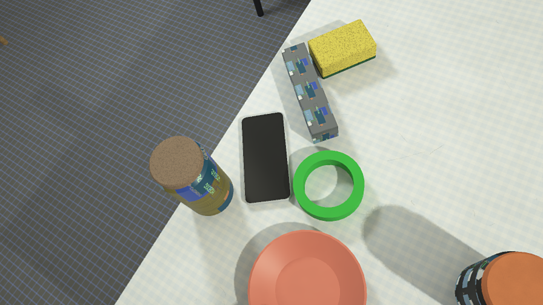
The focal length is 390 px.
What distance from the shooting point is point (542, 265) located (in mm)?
401

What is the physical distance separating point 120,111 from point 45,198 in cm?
43.8

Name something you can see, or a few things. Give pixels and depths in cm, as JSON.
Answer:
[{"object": "sponge", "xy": [342, 49], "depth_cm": 65.5}, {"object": "phone", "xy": [265, 159], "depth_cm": 63.3}, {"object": "box", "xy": [309, 94], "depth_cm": 63.2}]

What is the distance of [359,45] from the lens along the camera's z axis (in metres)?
0.652

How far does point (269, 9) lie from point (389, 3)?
1.006 metres

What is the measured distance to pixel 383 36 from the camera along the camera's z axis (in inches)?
27.30

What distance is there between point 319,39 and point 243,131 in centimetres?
21.0

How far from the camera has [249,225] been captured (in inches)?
23.75

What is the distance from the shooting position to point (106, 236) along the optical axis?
1.373m

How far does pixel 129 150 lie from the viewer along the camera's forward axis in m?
1.498

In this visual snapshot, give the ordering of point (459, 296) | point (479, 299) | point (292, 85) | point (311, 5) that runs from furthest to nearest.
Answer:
point (311, 5)
point (292, 85)
point (459, 296)
point (479, 299)

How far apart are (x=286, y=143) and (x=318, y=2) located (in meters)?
0.307

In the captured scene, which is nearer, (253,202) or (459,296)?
(459,296)

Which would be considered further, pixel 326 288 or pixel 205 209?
pixel 205 209

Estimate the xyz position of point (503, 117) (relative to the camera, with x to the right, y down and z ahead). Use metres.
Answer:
(0.357, -0.055, 0.595)

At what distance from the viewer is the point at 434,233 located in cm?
54.8

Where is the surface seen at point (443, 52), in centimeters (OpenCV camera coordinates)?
(29.4, -17.0, 65.7)

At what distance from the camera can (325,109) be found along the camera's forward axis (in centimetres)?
61.6
